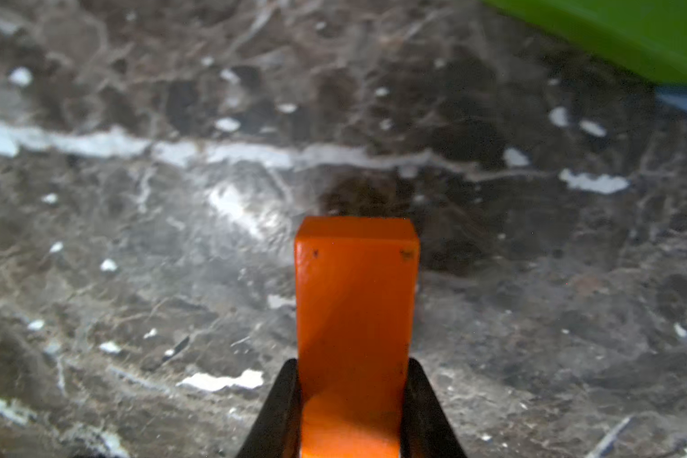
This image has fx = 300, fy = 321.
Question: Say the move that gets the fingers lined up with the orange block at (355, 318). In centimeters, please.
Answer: right: 0.1, up: 3.1

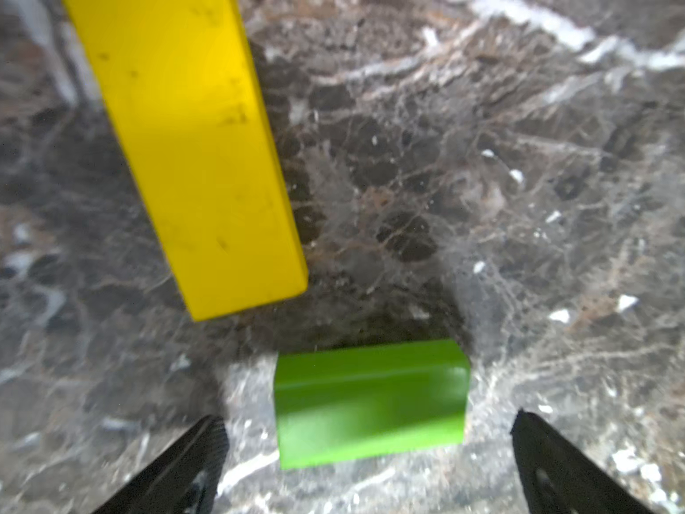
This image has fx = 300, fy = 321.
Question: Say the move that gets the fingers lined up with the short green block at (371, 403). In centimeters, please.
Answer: right: 0.1, up: 1.6

